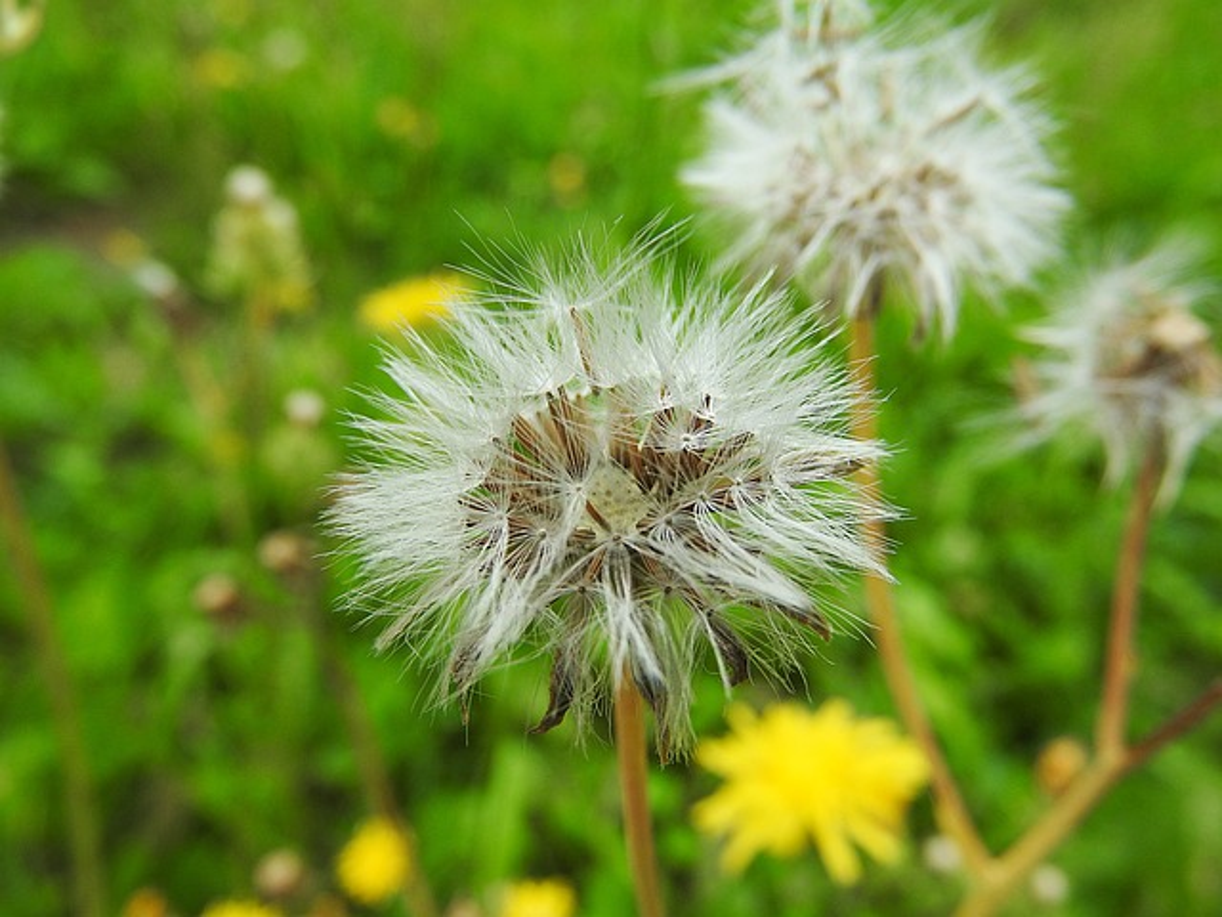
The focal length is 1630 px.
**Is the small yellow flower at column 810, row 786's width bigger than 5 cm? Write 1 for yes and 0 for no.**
0

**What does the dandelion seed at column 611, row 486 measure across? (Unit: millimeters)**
30

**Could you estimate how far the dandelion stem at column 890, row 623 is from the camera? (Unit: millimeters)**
119

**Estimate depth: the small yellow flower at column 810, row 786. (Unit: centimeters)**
15.1

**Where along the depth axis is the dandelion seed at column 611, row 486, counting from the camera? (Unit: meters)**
0.095

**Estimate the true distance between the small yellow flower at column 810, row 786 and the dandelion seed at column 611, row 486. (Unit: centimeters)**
6.6

